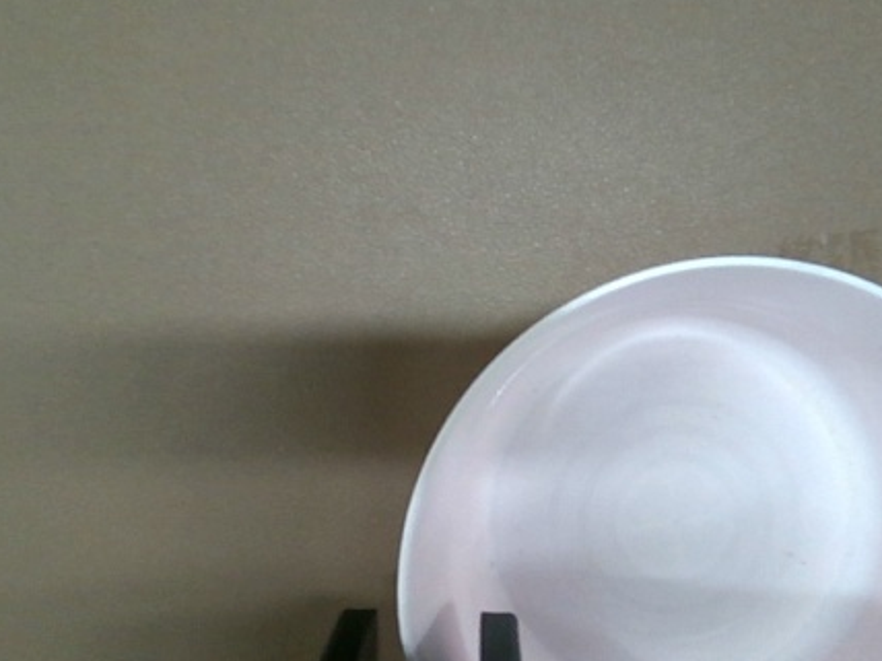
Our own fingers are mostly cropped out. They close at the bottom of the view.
Need to know: does aligning with the pink bowl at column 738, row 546 require a leftward move of the jaws?
[A] No
[B] Yes

[A]

Along the approach direction, how far must the gripper still advance to reach the pink bowl?

23 millimetres

